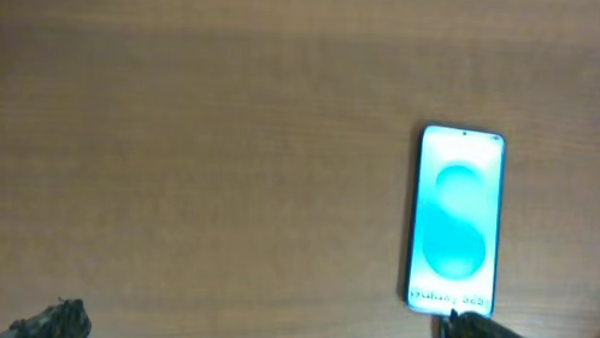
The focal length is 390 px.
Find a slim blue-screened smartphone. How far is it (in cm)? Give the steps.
Pixel: (457, 200)
Opposite edges: (448, 313), (462, 129)
Apparent size = √((462 − 448)² + (313 − 129)²) = 185 px
Real size ≈ 16.1 cm
Distance from the camera = focal length × real size ÷ apparent size = 390 × 16.1 ÷ 185 = 33.9 cm
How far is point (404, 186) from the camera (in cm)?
34.8
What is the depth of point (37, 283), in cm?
32.1
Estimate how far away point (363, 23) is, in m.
0.366
